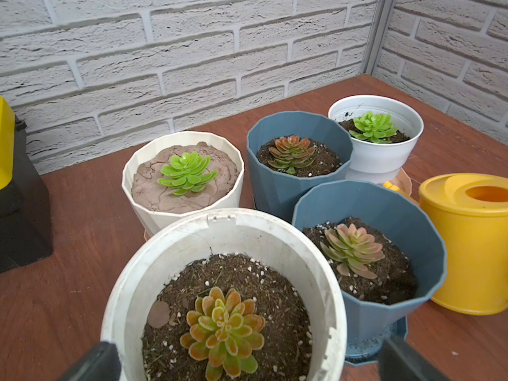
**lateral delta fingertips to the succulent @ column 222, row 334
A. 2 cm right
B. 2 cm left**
B

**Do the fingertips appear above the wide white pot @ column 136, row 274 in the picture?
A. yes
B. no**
B

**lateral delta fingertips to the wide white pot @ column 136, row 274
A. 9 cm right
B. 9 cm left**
B

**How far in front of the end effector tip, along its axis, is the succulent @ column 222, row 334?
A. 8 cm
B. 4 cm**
A

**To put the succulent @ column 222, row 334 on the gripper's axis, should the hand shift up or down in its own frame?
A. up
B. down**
B

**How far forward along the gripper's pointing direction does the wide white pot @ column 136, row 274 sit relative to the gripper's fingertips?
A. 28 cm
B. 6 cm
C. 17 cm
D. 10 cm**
D

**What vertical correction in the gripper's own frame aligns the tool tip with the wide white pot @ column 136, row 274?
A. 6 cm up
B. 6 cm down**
B

